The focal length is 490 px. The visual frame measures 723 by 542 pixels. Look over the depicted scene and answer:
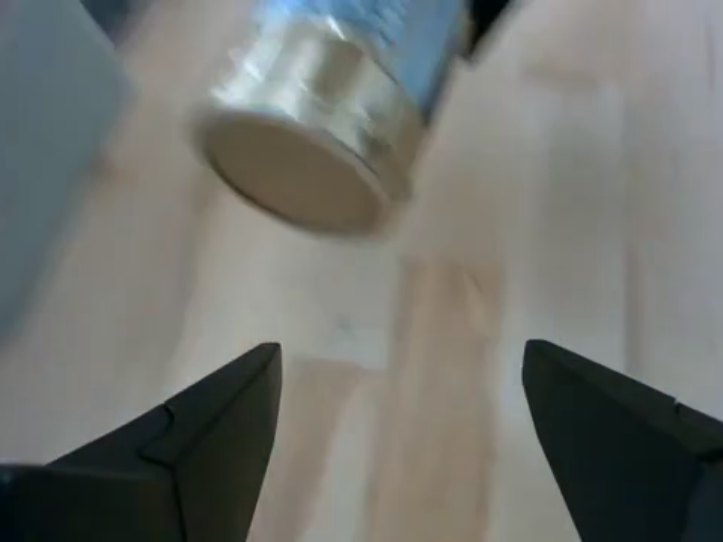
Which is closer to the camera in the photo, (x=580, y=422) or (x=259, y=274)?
(x=580, y=422)

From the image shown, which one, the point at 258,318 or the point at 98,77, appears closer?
the point at 258,318

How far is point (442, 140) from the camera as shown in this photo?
22.4 cm

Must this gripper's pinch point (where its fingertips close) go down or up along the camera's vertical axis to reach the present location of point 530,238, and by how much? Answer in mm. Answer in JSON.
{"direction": "up", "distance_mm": 33}

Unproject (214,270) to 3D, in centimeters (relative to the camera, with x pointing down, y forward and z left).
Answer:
(0.0, 22.5, 6.8)

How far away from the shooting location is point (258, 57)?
0.11m

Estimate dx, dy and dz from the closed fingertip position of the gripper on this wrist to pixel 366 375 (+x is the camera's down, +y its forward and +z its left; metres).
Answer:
(0.021, 0.083, 0.008)

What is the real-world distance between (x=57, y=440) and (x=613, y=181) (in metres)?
0.26

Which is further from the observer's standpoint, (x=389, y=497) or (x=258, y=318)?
(x=258, y=318)

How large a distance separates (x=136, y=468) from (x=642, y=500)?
0.07 meters

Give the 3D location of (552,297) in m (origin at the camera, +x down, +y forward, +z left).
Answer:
(0.010, 0.188, -0.073)

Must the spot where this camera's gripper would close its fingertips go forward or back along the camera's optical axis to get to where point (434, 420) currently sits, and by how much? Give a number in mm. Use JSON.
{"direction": "forward", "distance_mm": 72}

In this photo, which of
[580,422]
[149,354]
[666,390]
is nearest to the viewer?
[580,422]

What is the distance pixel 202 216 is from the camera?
0.779ft

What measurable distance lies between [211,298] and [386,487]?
4.34 inches

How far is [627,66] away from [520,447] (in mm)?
172

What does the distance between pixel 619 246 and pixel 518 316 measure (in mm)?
48

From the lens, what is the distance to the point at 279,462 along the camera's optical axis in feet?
0.62

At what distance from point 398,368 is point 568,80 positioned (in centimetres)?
15.1

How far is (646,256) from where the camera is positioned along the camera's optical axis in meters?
0.18

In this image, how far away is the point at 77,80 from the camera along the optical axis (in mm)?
237

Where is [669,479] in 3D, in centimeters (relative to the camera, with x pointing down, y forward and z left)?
(2.7, 6.3, -4.0)

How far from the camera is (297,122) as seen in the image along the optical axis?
10.3 cm

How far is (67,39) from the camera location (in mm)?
226

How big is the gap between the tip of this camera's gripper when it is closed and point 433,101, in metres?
0.06

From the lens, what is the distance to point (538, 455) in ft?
0.56

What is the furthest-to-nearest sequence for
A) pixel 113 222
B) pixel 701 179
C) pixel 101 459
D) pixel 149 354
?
pixel 113 222 → pixel 149 354 → pixel 701 179 → pixel 101 459
